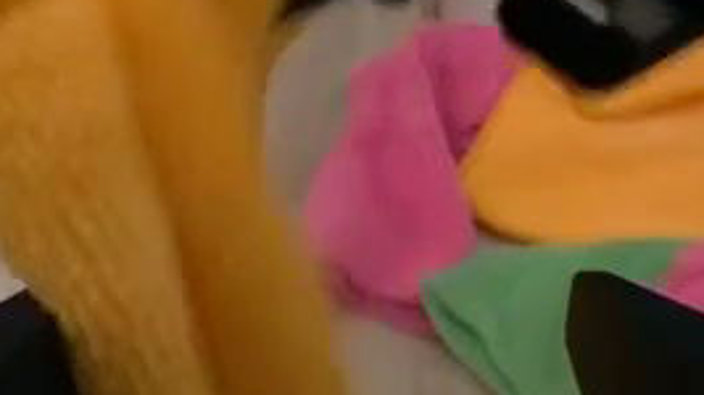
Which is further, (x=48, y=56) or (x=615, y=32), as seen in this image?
(x=615, y=32)

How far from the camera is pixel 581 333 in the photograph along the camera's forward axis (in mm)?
108

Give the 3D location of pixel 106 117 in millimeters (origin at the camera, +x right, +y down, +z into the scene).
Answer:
(-23, -8, 78)

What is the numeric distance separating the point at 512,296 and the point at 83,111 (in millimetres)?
334

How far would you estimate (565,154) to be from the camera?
47.1cm

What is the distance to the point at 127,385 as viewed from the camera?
0.286 feet

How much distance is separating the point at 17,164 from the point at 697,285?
314 millimetres

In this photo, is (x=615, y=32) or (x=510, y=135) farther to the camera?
(x=510, y=135)

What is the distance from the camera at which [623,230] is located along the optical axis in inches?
17.37

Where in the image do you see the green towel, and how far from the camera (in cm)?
[544, 322], 38.4 cm

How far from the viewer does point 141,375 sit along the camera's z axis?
8.6 cm

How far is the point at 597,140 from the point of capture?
47.6 cm

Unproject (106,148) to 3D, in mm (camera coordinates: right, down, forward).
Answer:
(-23, -5, 79)

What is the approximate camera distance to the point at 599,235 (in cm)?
43.8

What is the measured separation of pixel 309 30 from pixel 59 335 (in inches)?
19.16

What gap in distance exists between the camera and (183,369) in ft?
0.286

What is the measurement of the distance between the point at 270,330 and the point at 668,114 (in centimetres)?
44.3

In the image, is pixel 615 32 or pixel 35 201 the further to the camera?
pixel 615 32
